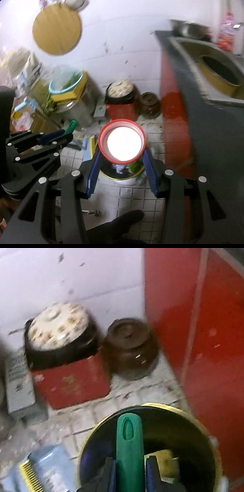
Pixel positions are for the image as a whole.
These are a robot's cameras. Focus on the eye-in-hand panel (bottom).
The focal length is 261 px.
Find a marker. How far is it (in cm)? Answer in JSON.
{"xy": [130, 465], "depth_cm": 12.0}
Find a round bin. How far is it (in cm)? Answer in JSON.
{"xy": [197, 435], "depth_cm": 47.8}
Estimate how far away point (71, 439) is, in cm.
100.9
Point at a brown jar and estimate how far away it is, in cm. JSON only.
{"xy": [131, 350], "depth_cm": 95.5}
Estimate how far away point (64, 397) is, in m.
1.007
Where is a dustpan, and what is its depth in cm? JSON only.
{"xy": [42, 477], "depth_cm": 90.2}
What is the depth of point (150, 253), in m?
0.771
